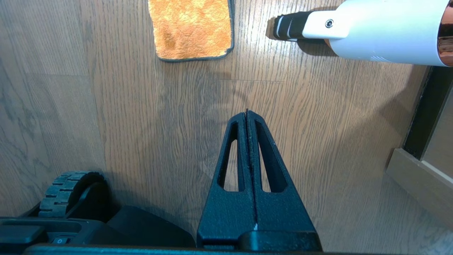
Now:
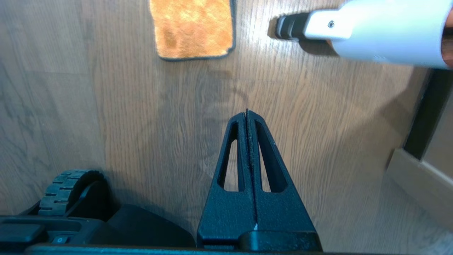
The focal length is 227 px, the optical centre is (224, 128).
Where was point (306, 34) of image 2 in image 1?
[304, 33]
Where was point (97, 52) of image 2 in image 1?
[96, 54]
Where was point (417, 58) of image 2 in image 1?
[414, 58]
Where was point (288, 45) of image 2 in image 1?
[287, 45]
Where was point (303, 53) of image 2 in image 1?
[302, 53]
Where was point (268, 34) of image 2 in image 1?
[266, 35]
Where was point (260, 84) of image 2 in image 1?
[259, 84]
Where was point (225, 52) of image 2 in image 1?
[223, 53]
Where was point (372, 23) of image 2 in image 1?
[369, 22]
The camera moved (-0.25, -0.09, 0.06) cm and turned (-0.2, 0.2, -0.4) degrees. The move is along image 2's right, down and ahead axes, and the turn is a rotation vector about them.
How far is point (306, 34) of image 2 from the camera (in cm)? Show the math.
Same point in image 1: (304, 33)
Lens distortion: small
With the camera's turn undone = (304, 33) rotated by (0.2, -0.2, 0.4) degrees = (304, 33)
Shift in x = 304 - 306 = -2 px, too small to triangulate
Estimated depth: about 29.4 cm
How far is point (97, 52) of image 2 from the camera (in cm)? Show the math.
Same point in image 1: (96, 54)
Lens distortion: small
With the camera's turn undone = (96, 54) rotated by (0.2, -0.2, 0.4) degrees = (95, 52)
Shift in x = 95 - 97 = -2 px, too small to triangulate
Estimated depth: about 41.9 cm
